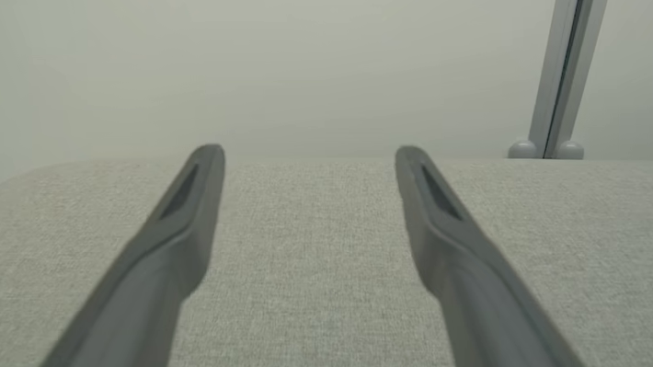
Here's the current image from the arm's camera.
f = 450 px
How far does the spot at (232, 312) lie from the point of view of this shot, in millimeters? Roughly 261 mm from the viewpoint.
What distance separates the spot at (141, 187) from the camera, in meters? The camera is 0.392 m from the spot at (141, 187).
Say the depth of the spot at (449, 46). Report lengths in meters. 0.632 m, roughly.
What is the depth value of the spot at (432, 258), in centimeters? Maybe 7.9 cm.
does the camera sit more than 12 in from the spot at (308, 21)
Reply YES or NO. YES
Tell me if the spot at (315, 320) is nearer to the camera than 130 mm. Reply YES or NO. NO
